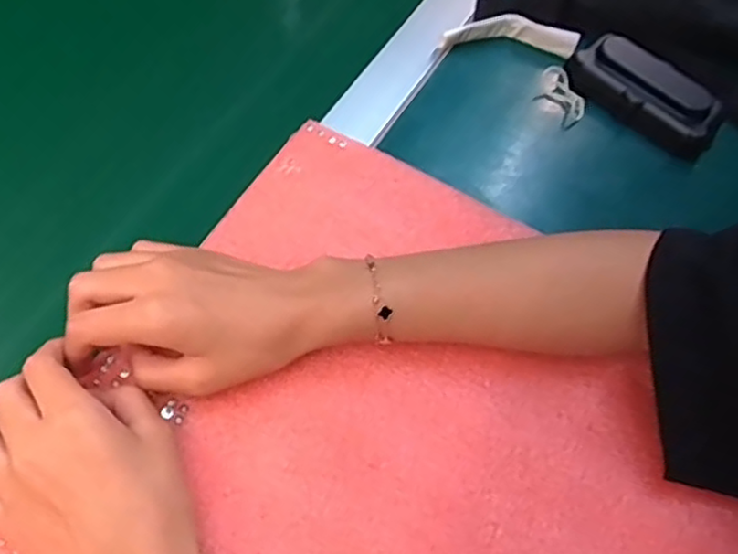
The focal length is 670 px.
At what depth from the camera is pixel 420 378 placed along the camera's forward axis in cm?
36.0

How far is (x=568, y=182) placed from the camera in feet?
1.462

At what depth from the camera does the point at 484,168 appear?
1.448 feet

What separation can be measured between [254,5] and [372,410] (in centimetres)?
100.9

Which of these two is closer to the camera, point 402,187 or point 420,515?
point 420,515

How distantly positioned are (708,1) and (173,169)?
103.3 cm

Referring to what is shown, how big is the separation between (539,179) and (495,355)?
0.446 ft

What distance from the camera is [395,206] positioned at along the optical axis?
40.8cm

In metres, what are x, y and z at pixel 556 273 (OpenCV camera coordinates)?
(0.093, -0.002, 0.339)

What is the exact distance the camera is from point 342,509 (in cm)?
32.4

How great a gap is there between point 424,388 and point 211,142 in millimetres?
1054

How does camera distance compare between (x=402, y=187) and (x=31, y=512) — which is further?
(x=402, y=187)

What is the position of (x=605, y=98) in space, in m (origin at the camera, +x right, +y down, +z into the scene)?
(0.160, -0.121, 0.466)

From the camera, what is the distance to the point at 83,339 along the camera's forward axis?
0.314m

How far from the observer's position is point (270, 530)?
0.316 meters

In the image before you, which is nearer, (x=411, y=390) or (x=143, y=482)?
(x=143, y=482)

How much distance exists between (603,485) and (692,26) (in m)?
0.325

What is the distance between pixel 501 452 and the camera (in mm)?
346

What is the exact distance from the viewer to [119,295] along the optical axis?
1.055 ft

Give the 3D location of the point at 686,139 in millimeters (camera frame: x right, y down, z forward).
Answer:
(207, -90, 451)

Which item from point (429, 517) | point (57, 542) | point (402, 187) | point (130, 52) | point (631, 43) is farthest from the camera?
point (130, 52)

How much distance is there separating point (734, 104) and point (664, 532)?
29.4 cm

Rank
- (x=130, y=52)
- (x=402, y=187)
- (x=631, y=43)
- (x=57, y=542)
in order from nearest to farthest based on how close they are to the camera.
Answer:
1. (x=57, y=542)
2. (x=402, y=187)
3. (x=631, y=43)
4. (x=130, y=52)
